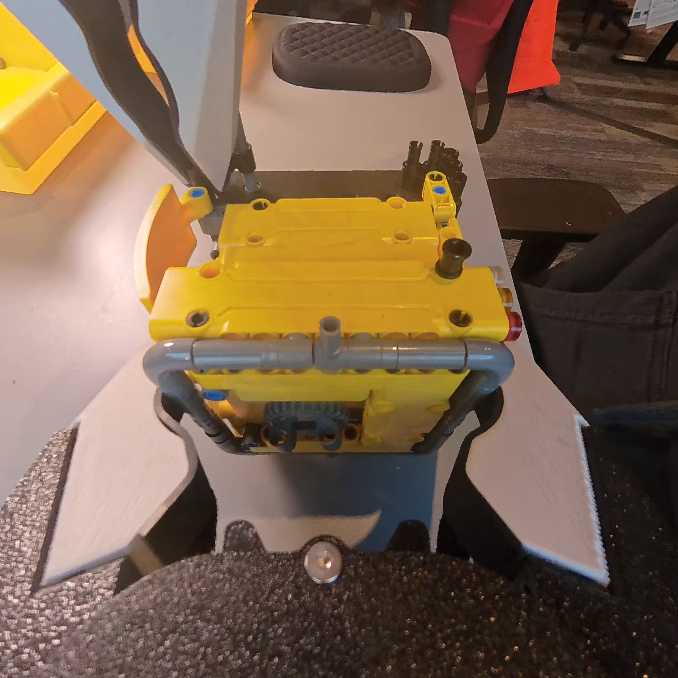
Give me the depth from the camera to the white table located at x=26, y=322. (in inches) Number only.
7.8

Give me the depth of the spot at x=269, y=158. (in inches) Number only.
12.0

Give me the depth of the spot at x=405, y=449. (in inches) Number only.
5.4

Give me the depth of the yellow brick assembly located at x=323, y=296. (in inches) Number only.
3.4

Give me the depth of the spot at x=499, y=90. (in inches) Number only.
33.6

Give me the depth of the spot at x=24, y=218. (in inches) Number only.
9.6

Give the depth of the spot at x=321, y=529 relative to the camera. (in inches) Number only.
6.1

